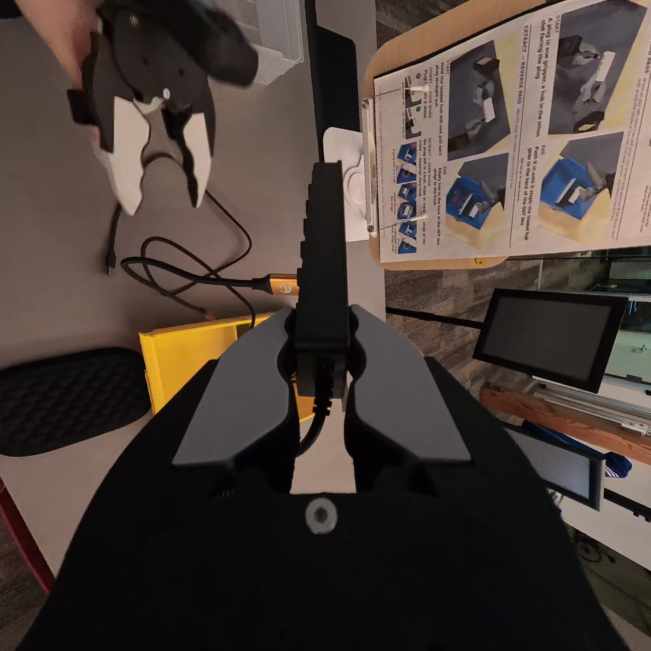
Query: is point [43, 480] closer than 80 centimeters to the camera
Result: yes
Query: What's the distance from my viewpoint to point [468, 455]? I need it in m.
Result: That's 0.064 meters.
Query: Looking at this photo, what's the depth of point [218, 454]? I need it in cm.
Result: Around 6.5 centimeters.
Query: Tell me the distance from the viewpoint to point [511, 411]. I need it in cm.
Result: The camera is 267.3 centimeters from point [511, 411].
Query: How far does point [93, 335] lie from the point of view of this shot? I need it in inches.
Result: Depth: 15.7 inches.
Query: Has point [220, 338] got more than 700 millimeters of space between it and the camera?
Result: no
